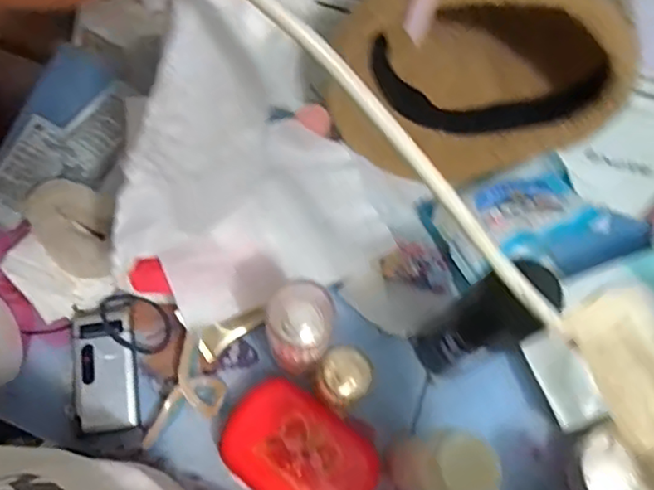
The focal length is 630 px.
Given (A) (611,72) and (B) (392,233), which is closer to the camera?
(A) (611,72)

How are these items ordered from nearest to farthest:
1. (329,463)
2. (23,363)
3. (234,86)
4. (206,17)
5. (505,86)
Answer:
1. (206,17)
2. (234,86)
3. (329,463)
4. (23,363)
5. (505,86)

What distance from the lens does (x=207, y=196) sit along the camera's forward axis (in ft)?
1.612

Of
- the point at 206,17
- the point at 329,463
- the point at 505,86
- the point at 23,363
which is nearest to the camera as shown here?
the point at 206,17

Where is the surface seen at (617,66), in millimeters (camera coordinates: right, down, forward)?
(216, -134, 487)

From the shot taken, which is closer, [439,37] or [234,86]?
[234,86]

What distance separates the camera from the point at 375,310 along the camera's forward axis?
580mm

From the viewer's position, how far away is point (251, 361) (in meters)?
0.558

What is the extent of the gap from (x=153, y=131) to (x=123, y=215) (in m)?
0.080

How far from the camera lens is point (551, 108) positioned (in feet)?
1.826

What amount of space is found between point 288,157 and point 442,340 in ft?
0.630

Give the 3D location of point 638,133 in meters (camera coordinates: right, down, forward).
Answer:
(0.294, -0.106, 0.620)

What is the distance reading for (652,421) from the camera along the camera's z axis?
271mm

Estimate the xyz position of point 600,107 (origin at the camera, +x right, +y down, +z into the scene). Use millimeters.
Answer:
(219, -111, 524)

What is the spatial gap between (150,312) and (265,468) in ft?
0.591

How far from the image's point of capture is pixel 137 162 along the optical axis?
14.54 inches

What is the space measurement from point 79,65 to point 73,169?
4.88 inches

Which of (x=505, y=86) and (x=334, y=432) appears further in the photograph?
(x=505, y=86)

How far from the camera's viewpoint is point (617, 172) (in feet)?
2.076

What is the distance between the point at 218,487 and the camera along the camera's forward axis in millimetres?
520

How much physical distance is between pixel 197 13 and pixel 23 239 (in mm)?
368

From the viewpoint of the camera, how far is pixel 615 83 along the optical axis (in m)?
0.498

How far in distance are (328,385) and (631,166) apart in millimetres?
382
